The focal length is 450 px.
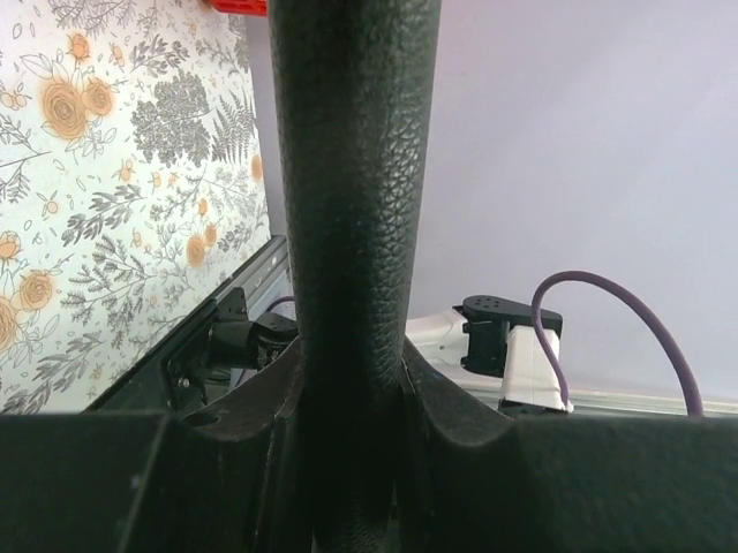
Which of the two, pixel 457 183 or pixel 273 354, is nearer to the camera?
pixel 273 354

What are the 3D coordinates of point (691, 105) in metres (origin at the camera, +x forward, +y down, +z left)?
(0.636, -0.250, -0.472)

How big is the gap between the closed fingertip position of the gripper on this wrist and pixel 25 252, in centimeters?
29.7

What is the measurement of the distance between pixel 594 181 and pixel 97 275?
2.266 ft

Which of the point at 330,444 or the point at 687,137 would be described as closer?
the point at 330,444

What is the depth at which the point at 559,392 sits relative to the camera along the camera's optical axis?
1.363ft

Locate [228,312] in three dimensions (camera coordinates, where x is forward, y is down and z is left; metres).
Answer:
(0.617, 0.044, 0.179)

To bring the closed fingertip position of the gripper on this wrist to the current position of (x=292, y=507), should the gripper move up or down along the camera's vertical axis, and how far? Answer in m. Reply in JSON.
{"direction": "down", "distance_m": 0.023}

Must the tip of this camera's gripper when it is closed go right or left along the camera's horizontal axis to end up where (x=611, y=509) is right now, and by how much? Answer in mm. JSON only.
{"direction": "right", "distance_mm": 18}

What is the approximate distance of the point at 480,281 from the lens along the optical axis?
80.8cm

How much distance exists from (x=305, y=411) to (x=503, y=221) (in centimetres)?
72.0

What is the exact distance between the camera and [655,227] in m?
0.718

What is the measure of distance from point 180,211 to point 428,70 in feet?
1.623

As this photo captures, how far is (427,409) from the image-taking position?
3.12 inches

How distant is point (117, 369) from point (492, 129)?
60.3 centimetres

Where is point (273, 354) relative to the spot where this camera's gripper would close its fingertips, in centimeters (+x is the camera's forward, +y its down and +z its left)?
(38.3, 6.8, 10.0)

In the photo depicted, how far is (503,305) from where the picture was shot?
578 mm

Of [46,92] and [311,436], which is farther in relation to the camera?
[46,92]

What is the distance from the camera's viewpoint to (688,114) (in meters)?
0.642

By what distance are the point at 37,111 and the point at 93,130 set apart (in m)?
0.055

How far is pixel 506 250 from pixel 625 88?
292 millimetres

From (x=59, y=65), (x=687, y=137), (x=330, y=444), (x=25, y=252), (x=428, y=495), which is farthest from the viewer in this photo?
(x=687, y=137)

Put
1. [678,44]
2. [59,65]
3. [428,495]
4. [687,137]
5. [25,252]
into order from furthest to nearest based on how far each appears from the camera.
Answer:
1. [687,137]
2. [678,44]
3. [59,65]
4. [25,252]
5. [428,495]

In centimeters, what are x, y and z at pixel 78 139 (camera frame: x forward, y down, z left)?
(36.2, -11.4, 22.8)

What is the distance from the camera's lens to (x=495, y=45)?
643 millimetres

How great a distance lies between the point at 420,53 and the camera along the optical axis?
0.062 meters

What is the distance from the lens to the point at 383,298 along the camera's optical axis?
80mm
